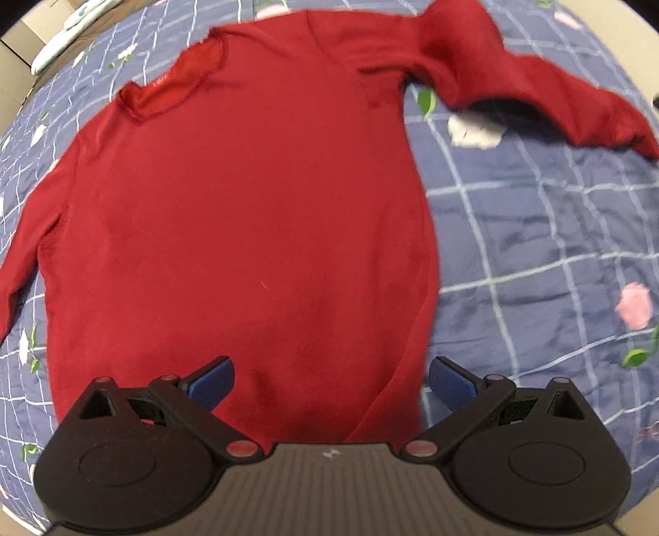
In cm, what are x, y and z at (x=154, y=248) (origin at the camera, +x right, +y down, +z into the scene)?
(-14.5, -3.0, 21.9)

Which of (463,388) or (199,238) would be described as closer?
(463,388)

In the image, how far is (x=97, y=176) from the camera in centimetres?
24.5

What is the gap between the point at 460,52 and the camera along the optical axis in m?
0.193

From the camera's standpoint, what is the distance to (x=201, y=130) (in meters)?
0.234

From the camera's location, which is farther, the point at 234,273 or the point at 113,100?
the point at 113,100

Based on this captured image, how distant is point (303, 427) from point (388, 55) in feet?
1.009

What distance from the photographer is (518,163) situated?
19.6 centimetres

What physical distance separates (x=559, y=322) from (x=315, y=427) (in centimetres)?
17.8

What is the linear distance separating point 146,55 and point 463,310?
56.5 centimetres

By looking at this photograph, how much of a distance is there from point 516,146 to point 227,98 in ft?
0.859

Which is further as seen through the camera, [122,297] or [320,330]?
[122,297]

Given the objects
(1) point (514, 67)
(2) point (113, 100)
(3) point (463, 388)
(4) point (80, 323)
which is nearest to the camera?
(3) point (463, 388)

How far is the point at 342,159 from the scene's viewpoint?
209mm

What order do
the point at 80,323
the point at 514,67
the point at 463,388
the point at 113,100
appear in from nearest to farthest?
1. the point at 463,388
2. the point at 514,67
3. the point at 80,323
4. the point at 113,100

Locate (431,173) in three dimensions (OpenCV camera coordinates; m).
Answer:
(0.072, -0.081, 0.204)

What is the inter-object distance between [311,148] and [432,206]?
99mm

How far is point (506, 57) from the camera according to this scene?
0.173m

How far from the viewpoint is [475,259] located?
0.617ft

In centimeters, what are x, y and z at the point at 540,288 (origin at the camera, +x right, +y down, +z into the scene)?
(14.4, 0.2, 17.7)

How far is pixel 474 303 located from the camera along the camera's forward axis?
182 mm

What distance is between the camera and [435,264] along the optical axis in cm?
17.7

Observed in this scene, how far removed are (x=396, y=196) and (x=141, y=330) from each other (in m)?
0.213
